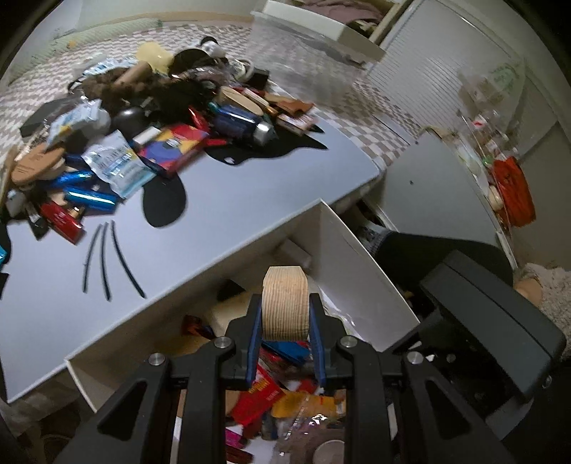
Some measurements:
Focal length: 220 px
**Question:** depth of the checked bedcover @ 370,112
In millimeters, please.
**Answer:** The checked bedcover @ 370,112 sits about 648 mm away.

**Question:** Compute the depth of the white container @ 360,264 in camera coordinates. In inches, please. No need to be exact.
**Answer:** Depth: 10 in.

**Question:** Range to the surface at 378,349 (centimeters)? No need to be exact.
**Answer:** 29 cm from the camera.

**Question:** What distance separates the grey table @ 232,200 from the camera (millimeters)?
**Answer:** About 262 mm.

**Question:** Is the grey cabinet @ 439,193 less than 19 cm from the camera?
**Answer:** no

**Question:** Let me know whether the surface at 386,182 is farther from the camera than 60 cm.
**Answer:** no

